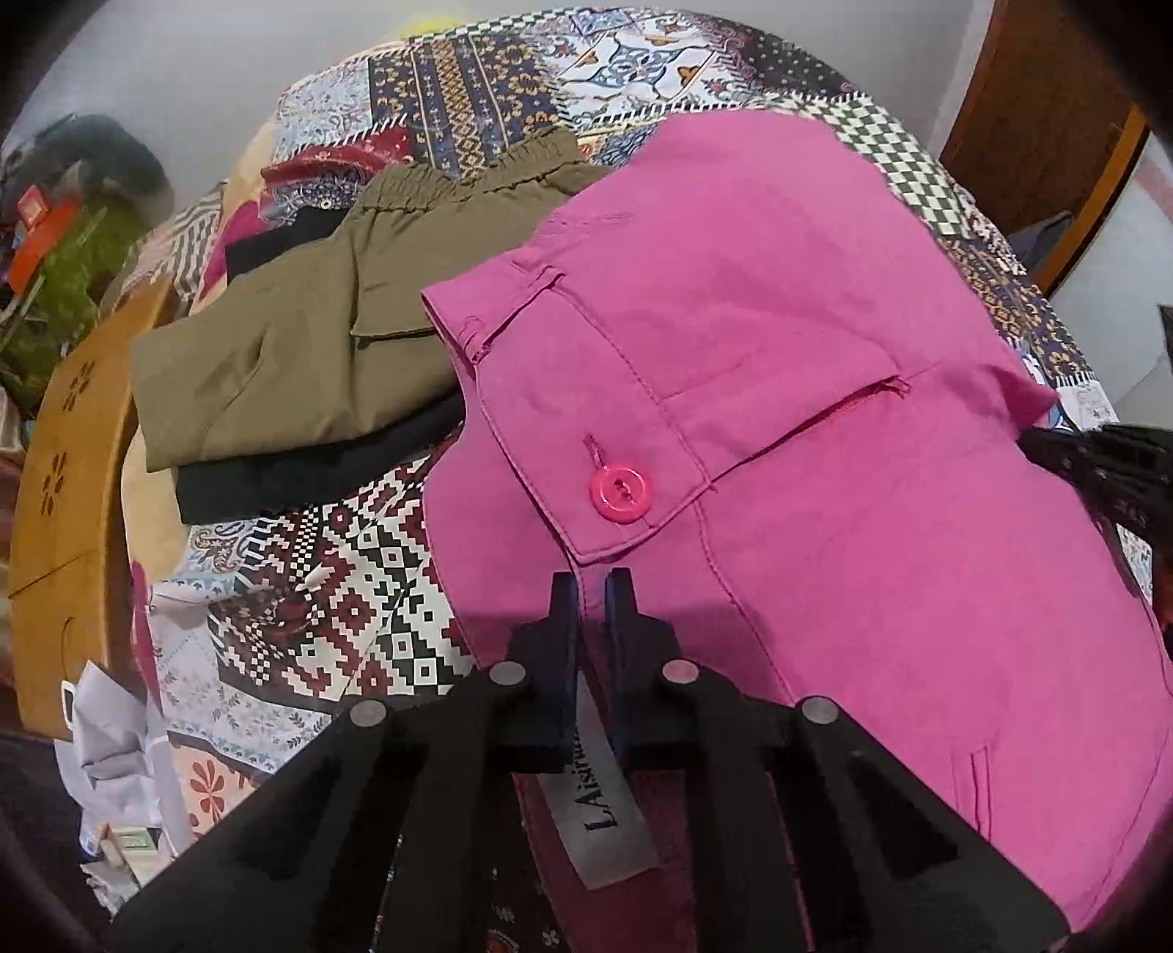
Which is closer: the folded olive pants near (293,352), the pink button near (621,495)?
the pink button
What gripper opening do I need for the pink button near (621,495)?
around 14 mm
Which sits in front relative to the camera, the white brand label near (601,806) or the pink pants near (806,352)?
the white brand label
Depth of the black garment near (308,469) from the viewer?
around 202 mm
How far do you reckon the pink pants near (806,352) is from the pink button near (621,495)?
around 74 mm
